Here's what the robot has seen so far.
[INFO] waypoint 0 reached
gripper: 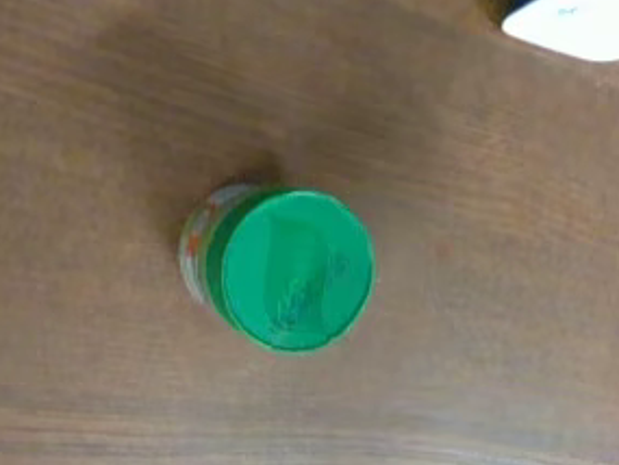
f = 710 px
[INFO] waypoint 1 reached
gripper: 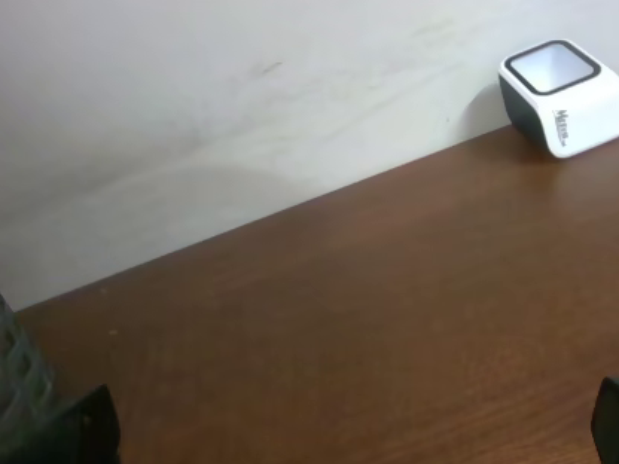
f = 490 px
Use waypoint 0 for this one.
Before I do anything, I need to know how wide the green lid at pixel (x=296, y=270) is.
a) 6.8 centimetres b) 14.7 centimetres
a

